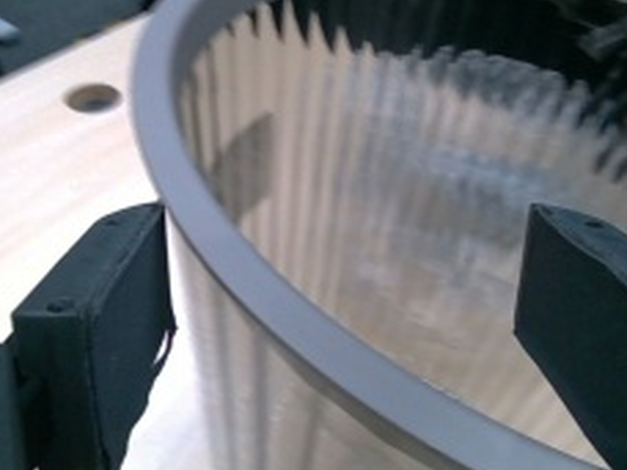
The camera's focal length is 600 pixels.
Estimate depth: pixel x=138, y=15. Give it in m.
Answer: about 1.959 metres
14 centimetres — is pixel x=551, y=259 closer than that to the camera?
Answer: yes
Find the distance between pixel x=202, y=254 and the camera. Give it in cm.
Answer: about 8.4 centimetres
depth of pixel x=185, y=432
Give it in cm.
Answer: about 33.2 centimetres
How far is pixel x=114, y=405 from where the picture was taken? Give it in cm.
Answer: about 7.8 centimetres
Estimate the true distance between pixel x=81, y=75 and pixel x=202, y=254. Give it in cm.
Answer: about 55.4 centimetres
